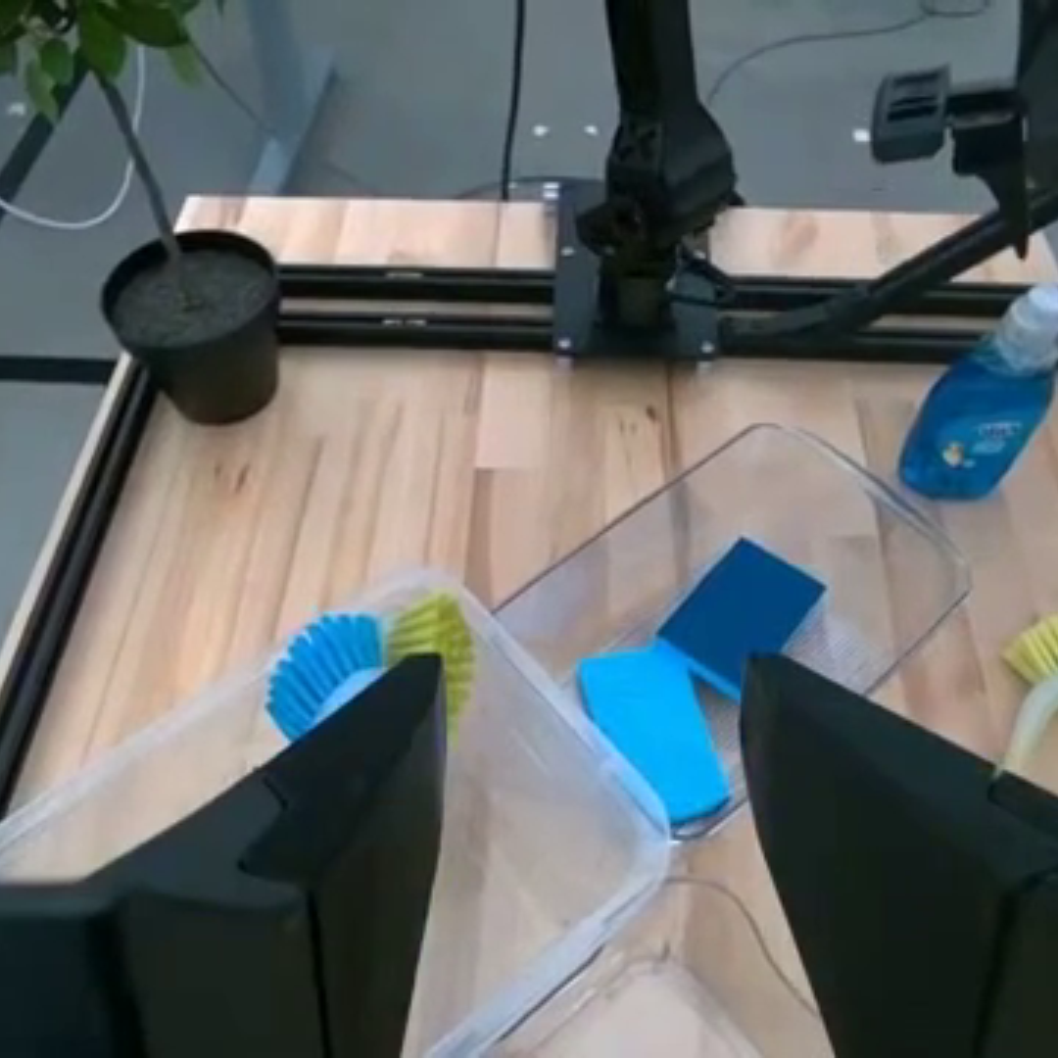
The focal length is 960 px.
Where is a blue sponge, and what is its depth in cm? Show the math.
Position in the image: (639, 689)
Edges: (623, 652), (684, 821)
Span in the image = sqrt((684 - 623)^2 + (821 - 652)^2) = 180 px
Physical span ≈ 10.2 cm
Depth = focal length * physical span / span in the image = 960 * 10.2 / 180 = 54.4 cm
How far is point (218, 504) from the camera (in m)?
0.664
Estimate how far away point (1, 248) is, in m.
2.178
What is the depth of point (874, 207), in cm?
223.0
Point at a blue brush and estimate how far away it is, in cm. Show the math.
Position in the image: (333, 659)
Edges: (269, 710), (376, 624)
Span in the image = sqrt((376 - 269)^2 + (710 - 624)^2) = 137 px
Physical span ≈ 6.2 cm
Depth = focal length * physical span / span in the image = 960 * 6.2 / 137 = 43.4 cm
